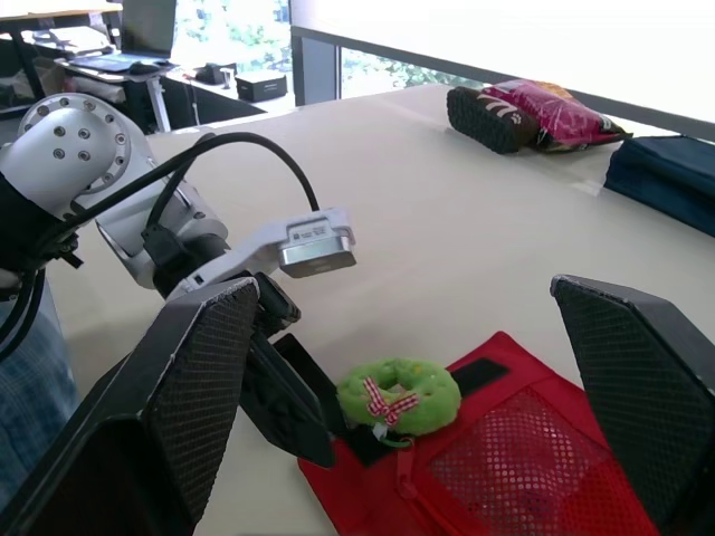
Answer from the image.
**Question:** Measure longest side of the green plush charm. (Unit: meters) No need to be exact. Reply in plain English.
**Answer:** Around 0.08m, longest side.

